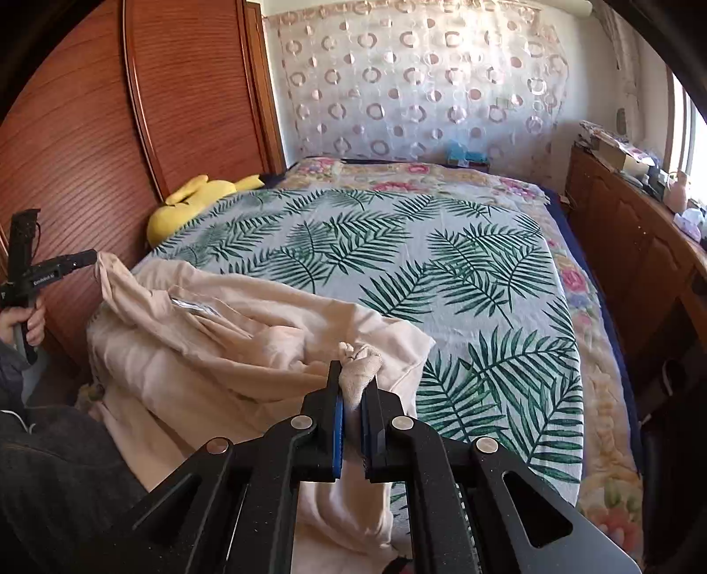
the spot at x=363, y=212 further than 17 centimetres from cam
Yes
Guess how far the floral quilt @ x=588, y=282 is from the lens.
About 60.6 centimetres
Looking at this photo, what's the depth of the spot at x=351, y=523?
About 8.9 centimetres
what depth is the spot at x=391, y=381 at
About 13.4 centimetres
distance camera the spot at x=446, y=334
About 22.8 centimetres
please estimate depth for the spot at x=413, y=437
About 7.0 centimetres
How far does the spot at x=361, y=132 lie from the point of view of this shot?
About 188.4 centimetres
What's the range from the camera to the spot at x=182, y=200?
About 81.2 centimetres
